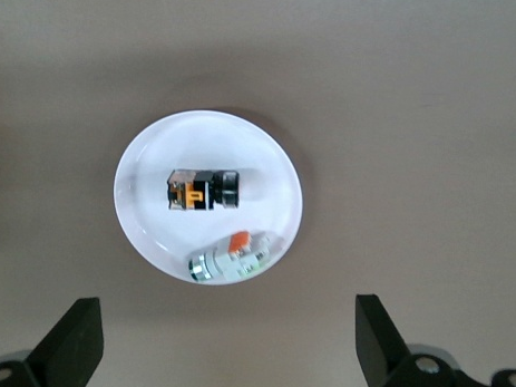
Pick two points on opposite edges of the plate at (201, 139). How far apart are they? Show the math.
Actual size ~ 18.5 cm
Edges: (114, 197), (301, 197)
Size in pixels = 301 - 114 = 187 px
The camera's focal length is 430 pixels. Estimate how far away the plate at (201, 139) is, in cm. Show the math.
Distance = focal length * actual size / size in pixels = 430 * 18.5 / 187 = 42.5 cm
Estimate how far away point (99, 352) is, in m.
0.15
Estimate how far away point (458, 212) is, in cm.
42.5
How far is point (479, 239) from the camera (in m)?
0.43
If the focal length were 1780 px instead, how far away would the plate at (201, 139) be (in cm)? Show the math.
Distance = focal length * actual size / size in pixels = 1780 * 18.5 / 187 = 176.1 cm
